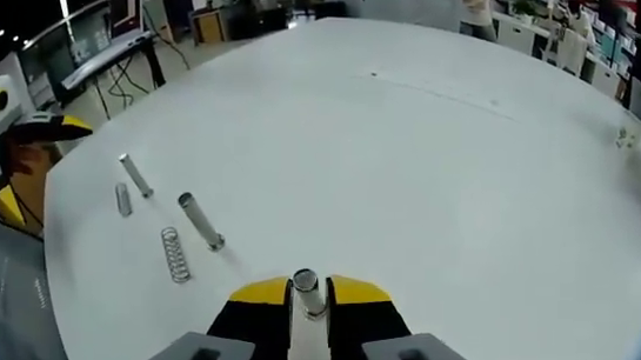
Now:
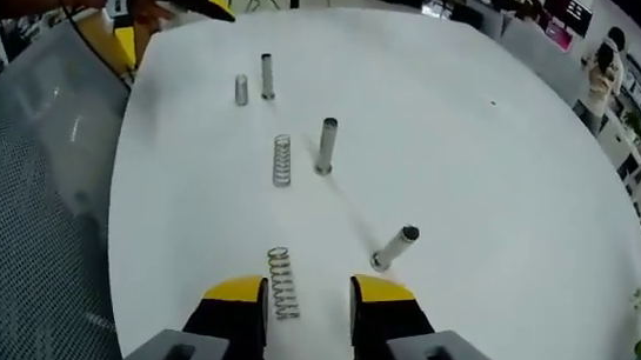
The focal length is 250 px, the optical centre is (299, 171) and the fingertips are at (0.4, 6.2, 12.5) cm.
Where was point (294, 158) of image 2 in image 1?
[187, 245]
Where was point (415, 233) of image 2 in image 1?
[310, 279]
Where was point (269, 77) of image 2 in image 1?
[138, 176]
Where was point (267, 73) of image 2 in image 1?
[135, 174]
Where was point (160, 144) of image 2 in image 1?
[79, 282]
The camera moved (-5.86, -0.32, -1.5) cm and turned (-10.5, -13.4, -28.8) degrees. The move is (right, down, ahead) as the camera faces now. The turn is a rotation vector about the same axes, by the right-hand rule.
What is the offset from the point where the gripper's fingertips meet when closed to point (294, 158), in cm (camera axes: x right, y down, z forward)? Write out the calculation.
Match in image 1: (187, 245)
Lens distortion: too large to triangulate
Depth ≈ 23.8 cm
Right of the camera = (x - centre x) × depth / focal length = (294 - 299) × 23.8 / 250 = -0.5 cm
Down from the camera = (y - centre y) × depth / focal length = (158 - 171) × 23.8 / 250 = -1.2 cm
From the fingertips = (right, down, depth) - fingertips = (-0.5, -1.2, 23.8) - (0.4, 6.2, 12.5) = (-0.9, -7.4, 11.3) cm
Between the fingers? no
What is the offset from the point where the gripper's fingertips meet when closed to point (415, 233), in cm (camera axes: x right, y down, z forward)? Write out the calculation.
Match in image 1: (310, 279)
Lens distortion: too large to triangulate
Depth ≈ 13.2 cm
Right of the camera ≈ 6.8 cm
Down from the camera ≈ 3.7 cm
From the fingertips = (right, down, depth) - fingertips = (6.8, 3.7, 13.2) - (0.4, 6.2, 12.5) = (6.4, -2.5, 0.7) cm
Between the fingers? no
